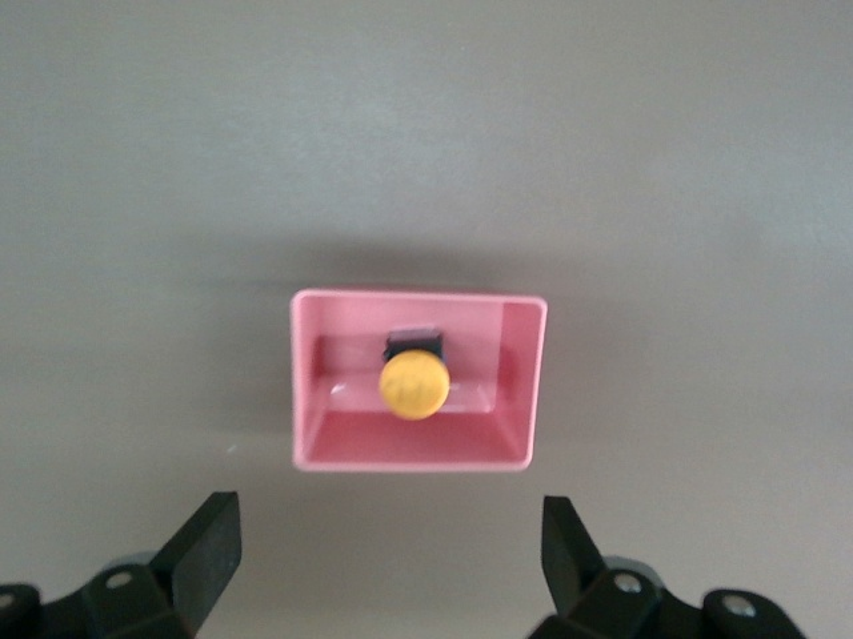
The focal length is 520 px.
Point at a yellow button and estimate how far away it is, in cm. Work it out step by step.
Position in the image: (416, 378)
Endpoints: (384, 400), (446, 369)
Span in pixels = √((446 - 384)² + (400 - 369)²) = 69 px
Actual span ≈ 3.9 cm
Depth = focal length × actual span / span in pixels = 520 × 3.9 / 69 = 29.4 cm
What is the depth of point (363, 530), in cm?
39.5
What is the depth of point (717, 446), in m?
0.409
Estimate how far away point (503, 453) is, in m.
0.329
